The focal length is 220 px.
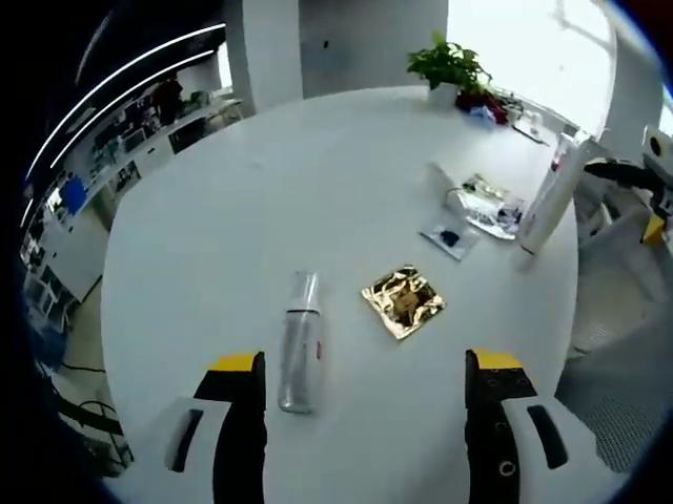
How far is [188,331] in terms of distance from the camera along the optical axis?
0.603ft

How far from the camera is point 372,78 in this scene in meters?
2.024

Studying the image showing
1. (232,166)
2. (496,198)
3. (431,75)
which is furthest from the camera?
(431,75)

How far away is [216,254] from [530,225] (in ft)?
1.256

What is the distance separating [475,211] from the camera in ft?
0.950

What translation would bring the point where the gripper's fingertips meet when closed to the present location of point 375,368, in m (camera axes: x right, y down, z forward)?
(0.017, 0.041, 0.046)

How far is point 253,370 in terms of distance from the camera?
8.4 cm

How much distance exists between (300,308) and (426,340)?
0.373 ft

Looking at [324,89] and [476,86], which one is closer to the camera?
[476,86]

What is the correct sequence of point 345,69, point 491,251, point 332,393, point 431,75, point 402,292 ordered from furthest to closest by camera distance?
point 345,69
point 431,75
point 491,251
point 402,292
point 332,393

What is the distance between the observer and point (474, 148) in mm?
458

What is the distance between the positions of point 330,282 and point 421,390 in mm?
135

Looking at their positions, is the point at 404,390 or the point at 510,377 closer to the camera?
the point at 510,377

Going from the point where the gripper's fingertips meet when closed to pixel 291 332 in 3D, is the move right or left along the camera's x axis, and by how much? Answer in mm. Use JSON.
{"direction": "left", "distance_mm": 50}

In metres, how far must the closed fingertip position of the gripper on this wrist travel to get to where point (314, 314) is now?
0.063

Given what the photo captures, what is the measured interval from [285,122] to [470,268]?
2.310 ft

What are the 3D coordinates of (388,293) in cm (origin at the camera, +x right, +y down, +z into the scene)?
(3.0, 3.4, 21.6)

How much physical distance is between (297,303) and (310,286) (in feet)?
0.072

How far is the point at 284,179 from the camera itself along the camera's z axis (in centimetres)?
35.7

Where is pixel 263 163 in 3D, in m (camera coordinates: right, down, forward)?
(-0.200, -0.202, 0.407)

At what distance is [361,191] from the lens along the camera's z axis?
0.323 meters

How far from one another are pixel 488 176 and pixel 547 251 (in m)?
0.195

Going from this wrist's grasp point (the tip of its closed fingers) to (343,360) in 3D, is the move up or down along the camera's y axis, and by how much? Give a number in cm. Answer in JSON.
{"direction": "down", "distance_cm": 3.6}

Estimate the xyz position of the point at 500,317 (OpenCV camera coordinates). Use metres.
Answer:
(0.146, 0.060, 0.192)

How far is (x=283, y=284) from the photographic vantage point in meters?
0.224

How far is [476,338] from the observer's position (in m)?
0.181

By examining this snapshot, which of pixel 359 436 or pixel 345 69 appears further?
pixel 345 69
